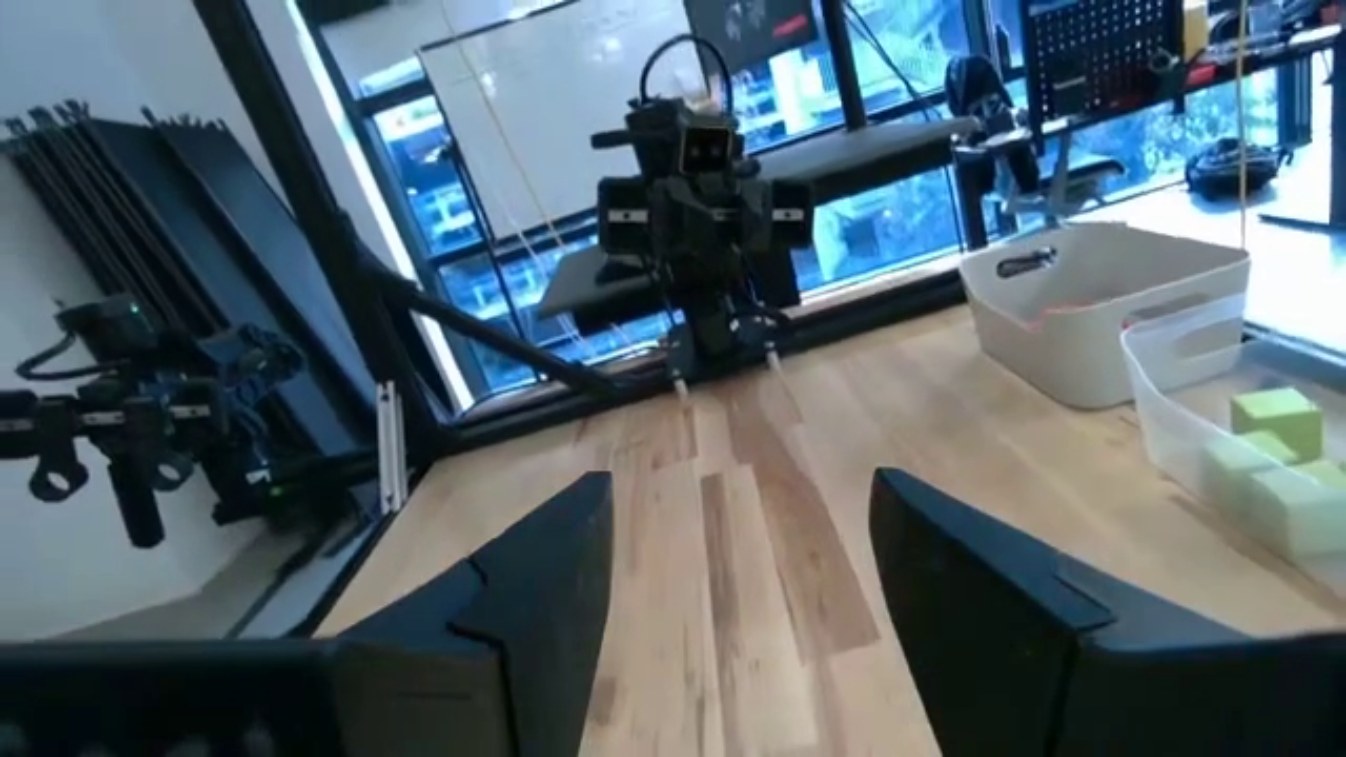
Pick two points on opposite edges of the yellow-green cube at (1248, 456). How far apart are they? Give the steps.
Real size: about 4.4 cm
Edges: (1208, 496), (1273, 433)
Size in the image = sqrt((1273 - 1208)^2 + (496 - 433)^2) = 91 px
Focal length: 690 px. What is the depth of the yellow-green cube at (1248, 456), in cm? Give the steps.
Distance from the camera = focal length * real size / size in the image = 690 * 4.4 / 91 = 33.4 cm
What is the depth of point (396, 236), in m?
3.559
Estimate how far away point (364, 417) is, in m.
3.009
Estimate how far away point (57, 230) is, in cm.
249.6
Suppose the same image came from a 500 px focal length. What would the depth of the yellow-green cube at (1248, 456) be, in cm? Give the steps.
Distance from the camera = focal length * real size / size in the image = 500 * 4.4 / 91 = 24.2 cm
